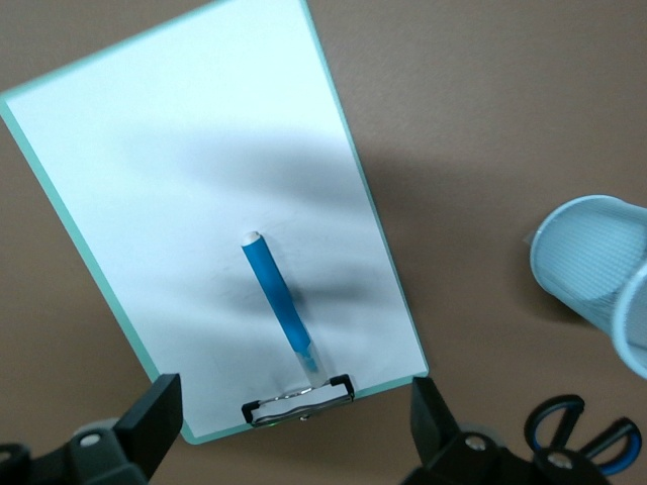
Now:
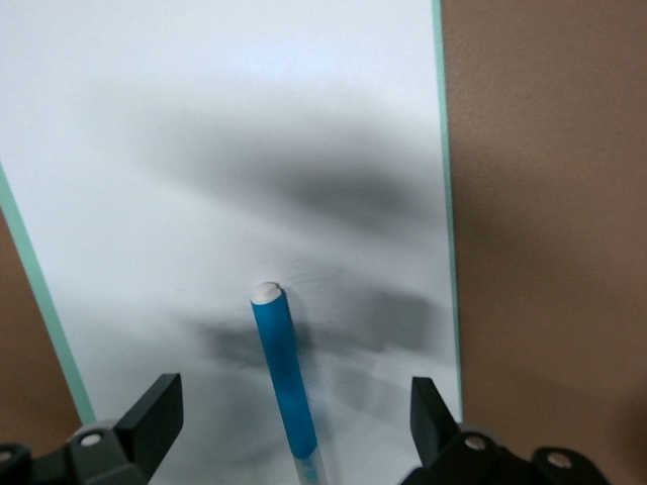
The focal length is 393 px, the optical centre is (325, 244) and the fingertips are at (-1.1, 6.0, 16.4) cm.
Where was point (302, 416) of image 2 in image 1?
[294, 319]
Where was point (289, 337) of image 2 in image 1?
[273, 267]
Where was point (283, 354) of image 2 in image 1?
[271, 278]
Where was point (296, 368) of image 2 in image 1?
[282, 286]
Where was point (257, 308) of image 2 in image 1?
[246, 249]
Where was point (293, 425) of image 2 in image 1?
[290, 329]
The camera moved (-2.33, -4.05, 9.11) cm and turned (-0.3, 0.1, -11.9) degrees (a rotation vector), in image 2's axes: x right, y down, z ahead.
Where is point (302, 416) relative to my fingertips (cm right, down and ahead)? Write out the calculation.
Same point in image 1: (294, 319)
Lens distortion: small
Corrected for the turn = (294, 319) rotated by (0.3, -0.1, 11.9) degrees = (279, 309)
Parallax in y = 309 - 416 = -107 px
Pixels from centre = 309 - 244 = 65 px
Depth = (focal length * move down - pixels from centre * move ahead) / parallax = (393 * (-4.05) - 65 * 9.11) / (-107) = (-1591.65 - 592.15) / (-107) = -2183.8 / (-107) = 20.4 cm
Right of the camera = (x - centre x) * depth / focal length = (302 - 325) * 20.4 / 393 = -1.2 cm
Down from the camera = (y - centre y) * depth / focal length = (416 - 244) * 20.4 / 393 = 8.9 cm
Offset = (right, down, depth) - fingertips = (-1.2, 8.9, 20.4) - (-1.1, 6.0, 16.4) = (-0.1, 2.9, 4.0) cm
Is that point where the fingertips would close? no
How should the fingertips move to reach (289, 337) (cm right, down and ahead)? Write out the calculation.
Same point in image 1: (273, 267)
Lens distortion: small
Corrected for the turn = (273, 267) rotated by (0.3, -0.1, 11.9) degrees = (269, 254)
Parallax in y = 254 - 337 = -83 px
Pixels from centre = 254 - 244 = 10 px
Depth = (focal length * move down - pixels from centre * move ahead) / parallax = (393 * (-4.05) - 10 * 9.11) / (-83) = (-1591.65 - 91.1) / (-83) = -1682.75 / (-83) = 20.3 cm
Right of the camera = (x - centre x) * depth / focal length = (289 - 325) * 20.3 / 393 = -1.9 cm
Down from the camera = (y - centre y) * depth / focal length = (337 - 244) * 20.3 / 393 = 4.8 cm
Offset = (right, down, depth) - fingertips = (-1.9, 4.8, 20.3) - (-1.1, 6.0, 16.4) = (-0.8, -1.2, 3.9) cm
Is that point where the fingertips would close? no
